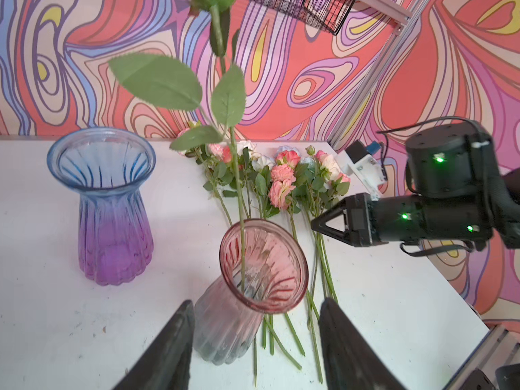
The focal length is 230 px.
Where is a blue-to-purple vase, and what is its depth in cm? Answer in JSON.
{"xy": [111, 210], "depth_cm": 26.9}
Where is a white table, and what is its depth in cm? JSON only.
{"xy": [15, 301], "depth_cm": 31.7}
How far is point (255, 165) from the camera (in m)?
0.634
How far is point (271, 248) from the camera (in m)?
0.274
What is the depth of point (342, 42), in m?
0.713
